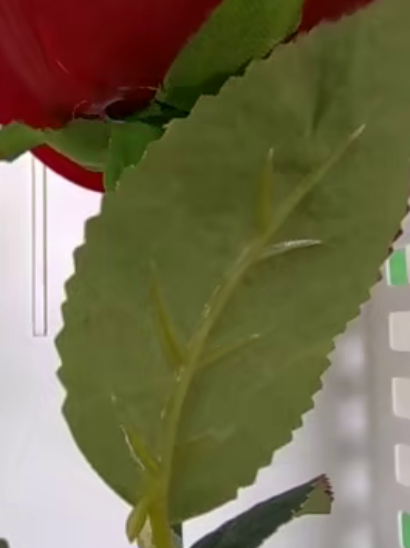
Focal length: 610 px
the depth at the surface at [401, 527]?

approx. 23.7 cm

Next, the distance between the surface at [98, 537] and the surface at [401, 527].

approx. 11.5 cm

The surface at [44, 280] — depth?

approx. 22.2 cm

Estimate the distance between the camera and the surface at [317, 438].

approx. 24.5 cm

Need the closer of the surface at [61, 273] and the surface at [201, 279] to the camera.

the surface at [201, 279]

